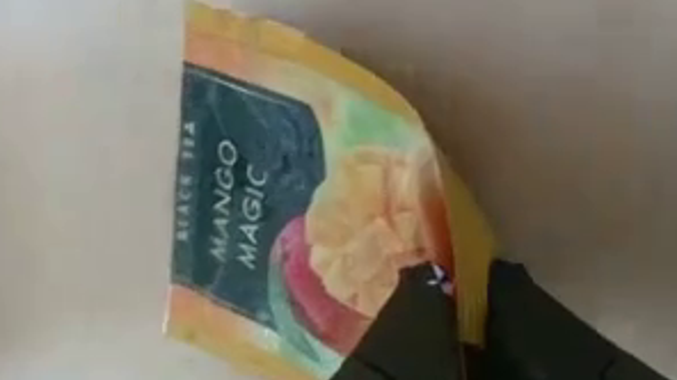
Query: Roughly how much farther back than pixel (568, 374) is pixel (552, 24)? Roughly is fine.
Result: 1 inch
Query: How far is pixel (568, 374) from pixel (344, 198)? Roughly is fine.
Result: 2 inches
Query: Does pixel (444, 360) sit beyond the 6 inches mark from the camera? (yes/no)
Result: no
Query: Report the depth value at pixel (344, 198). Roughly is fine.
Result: 4 inches
